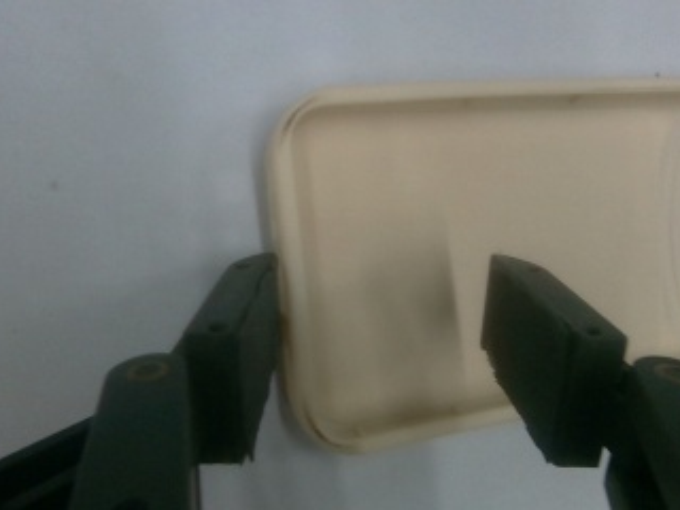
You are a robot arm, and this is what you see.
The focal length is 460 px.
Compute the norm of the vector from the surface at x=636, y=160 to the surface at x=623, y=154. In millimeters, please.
5 millimeters.
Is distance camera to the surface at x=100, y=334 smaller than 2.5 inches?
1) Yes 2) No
2) No
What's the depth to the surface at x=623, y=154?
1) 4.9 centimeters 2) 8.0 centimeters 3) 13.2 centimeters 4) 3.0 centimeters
3) 13.2 centimeters
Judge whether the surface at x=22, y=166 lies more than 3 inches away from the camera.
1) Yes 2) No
1) Yes
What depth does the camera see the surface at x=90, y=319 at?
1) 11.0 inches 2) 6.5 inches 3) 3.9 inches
3) 3.9 inches
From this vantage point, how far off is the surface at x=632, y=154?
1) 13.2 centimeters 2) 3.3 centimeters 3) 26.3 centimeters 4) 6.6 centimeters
1) 13.2 centimeters
